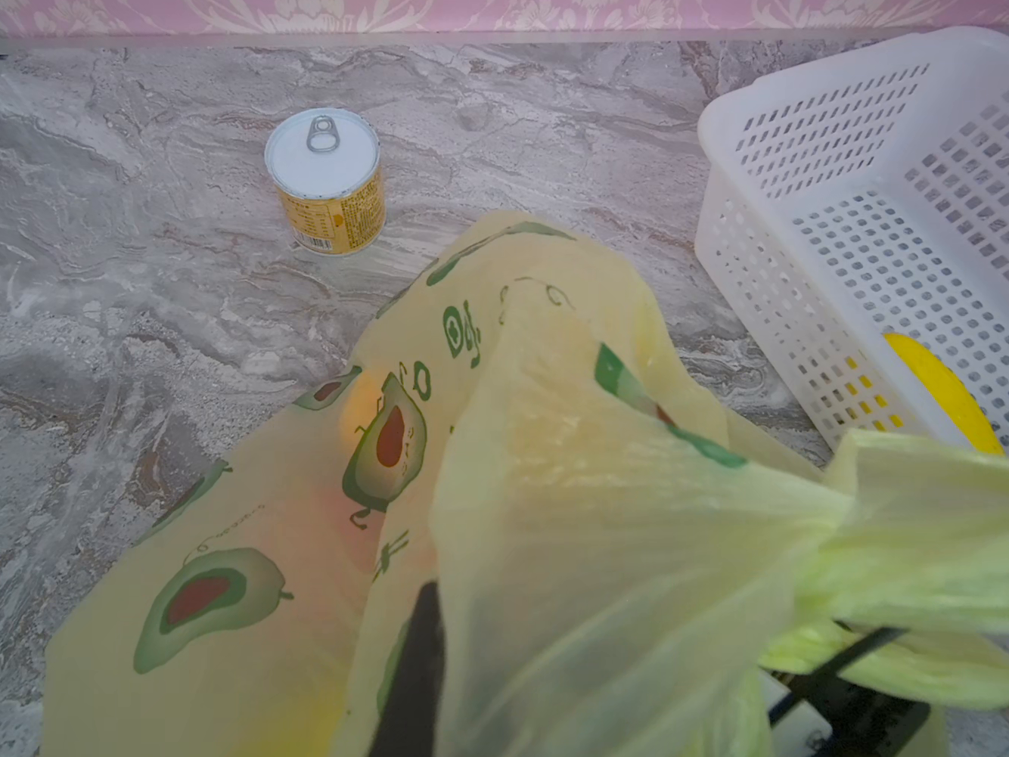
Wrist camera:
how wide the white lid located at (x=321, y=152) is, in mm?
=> About 75 millimeters across.
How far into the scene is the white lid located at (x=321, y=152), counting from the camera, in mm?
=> I'd say 339 millimeters.
